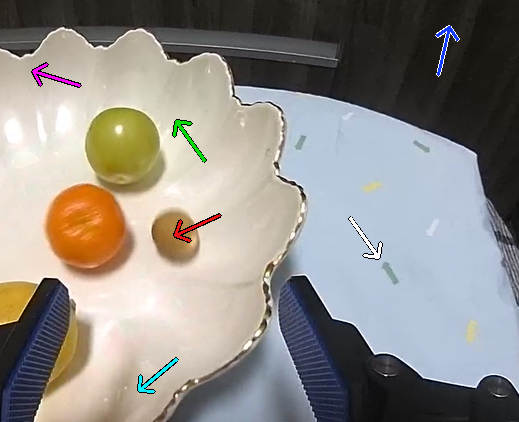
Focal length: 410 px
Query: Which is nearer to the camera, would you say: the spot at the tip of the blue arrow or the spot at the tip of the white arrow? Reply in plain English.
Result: Going with the spot at the tip of the white arrow.
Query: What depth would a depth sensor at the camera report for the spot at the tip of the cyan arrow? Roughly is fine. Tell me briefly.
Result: Roughly 7 inches from the viewpoint.
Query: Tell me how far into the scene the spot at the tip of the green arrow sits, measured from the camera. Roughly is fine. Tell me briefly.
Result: Close to 11 inches.
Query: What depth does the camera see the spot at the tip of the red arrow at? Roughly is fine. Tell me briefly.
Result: Approximately 9 inches.
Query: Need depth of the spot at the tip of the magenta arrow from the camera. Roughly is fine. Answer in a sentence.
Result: It's 10 inches away.
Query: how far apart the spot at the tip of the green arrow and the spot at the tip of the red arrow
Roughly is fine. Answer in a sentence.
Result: My estimate is 3 inches.
